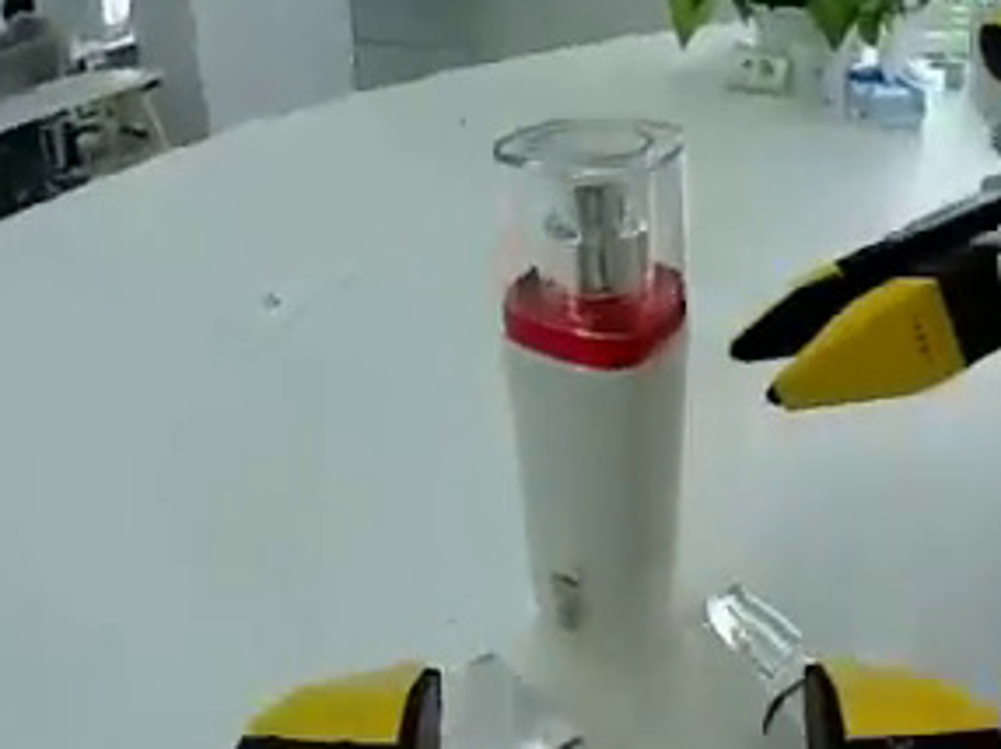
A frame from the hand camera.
Let me know whether the small white bottle at (x=596, y=236) exceeds 20 millimetres in width. Write 1 for yes and 0 for no.
1

What's the depth of the small white bottle at (x=596, y=236) in this frame? Roughly is fine. Reply in plain English.
The distance from the camera to the small white bottle at (x=596, y=236) is 163 millimetres.

